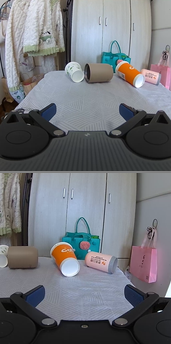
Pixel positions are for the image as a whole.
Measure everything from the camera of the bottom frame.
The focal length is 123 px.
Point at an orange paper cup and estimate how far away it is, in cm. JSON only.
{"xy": [65, 261], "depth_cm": 35.2}
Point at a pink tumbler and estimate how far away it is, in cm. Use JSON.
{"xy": [101, 262], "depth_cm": 41.9}
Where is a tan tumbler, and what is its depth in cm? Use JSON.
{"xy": [22, 257], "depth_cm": 35.9}
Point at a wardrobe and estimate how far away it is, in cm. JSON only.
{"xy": [82, 200], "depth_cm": 102.3}
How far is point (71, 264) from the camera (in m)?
0.36
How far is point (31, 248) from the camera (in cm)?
38.9
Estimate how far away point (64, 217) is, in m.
1.04
